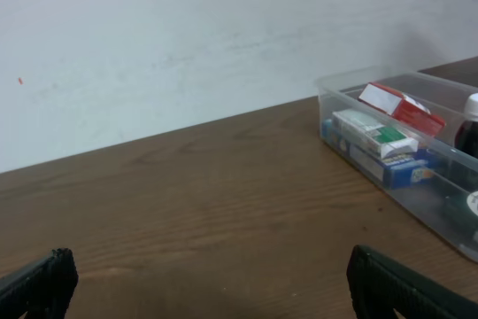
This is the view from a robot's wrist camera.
Input: How far from the tips of my gripper is the container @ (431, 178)?
Output: Approximately 30.0 centimeters
Input: How far does the hand have to reach forward to get level with the red packet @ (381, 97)?
Output: Approximately 30.3 centimeters
Input: What's the left-right separation from the fingertips to the red packet?
Output: 23.1 centimeters to the right
